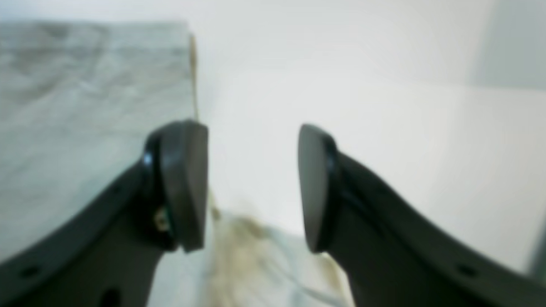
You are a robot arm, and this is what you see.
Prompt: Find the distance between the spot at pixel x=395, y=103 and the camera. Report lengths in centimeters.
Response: 19.9 centimeters

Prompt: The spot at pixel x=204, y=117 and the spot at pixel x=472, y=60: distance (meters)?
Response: 0.181 meters

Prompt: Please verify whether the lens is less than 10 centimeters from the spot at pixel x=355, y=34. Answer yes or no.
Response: no

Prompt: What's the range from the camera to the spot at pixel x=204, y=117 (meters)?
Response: 0.169 meters

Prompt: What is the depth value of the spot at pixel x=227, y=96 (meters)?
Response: 0.173 meters

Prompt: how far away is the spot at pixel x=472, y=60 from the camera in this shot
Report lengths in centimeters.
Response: 21.5 centimeters

